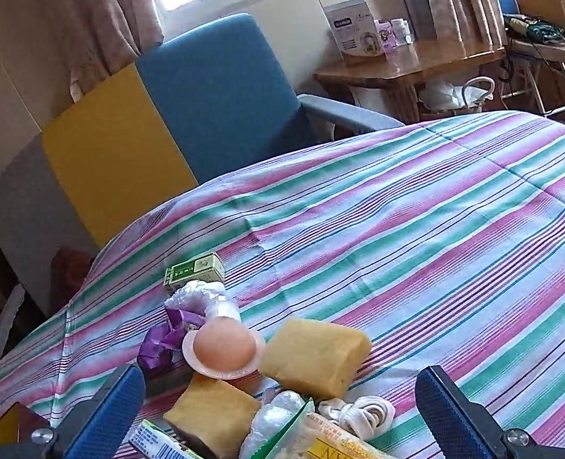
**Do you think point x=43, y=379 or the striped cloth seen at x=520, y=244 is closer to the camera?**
The striped cloth seen at x=520, y=244 is closer to the camera.

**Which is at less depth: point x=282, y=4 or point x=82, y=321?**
Point x=82, y=321 is closer to the camera.

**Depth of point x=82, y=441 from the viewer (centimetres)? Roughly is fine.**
It's roughly 6cm from the lens.

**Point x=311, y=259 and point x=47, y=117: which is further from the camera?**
My answer is point x=47, y=117.

